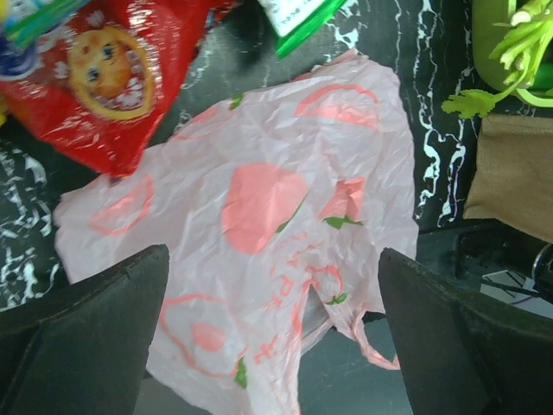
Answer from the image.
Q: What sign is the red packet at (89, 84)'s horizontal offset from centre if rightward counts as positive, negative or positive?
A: negative
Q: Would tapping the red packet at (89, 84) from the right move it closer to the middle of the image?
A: no
